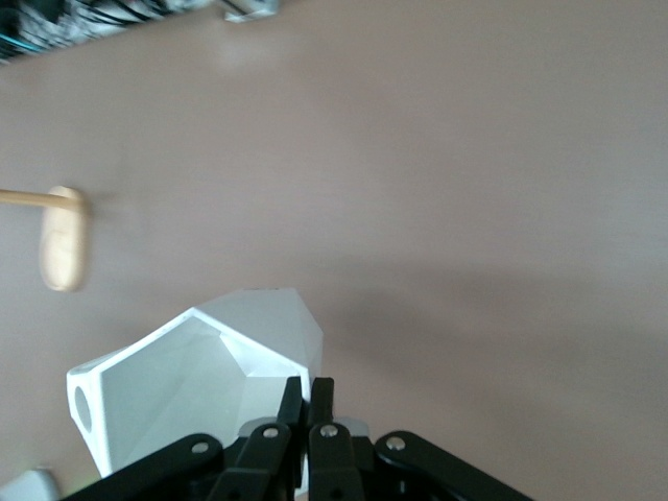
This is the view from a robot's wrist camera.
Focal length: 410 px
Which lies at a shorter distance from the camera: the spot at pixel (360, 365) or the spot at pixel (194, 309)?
The spot at pixel (194, 309) is in front.
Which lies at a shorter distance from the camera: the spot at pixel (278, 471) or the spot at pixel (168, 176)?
The spot at pixel (278, 471) is in front.
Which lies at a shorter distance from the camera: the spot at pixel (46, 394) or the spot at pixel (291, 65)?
The spot at pixel (291, 65) is in front.
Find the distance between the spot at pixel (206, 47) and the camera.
It's 60.9 centimeters away.
